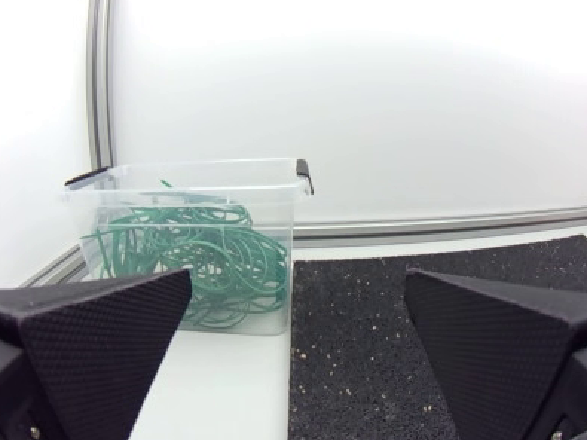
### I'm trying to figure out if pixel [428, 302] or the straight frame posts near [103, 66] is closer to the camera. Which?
Pixel [428, 302] is closest.

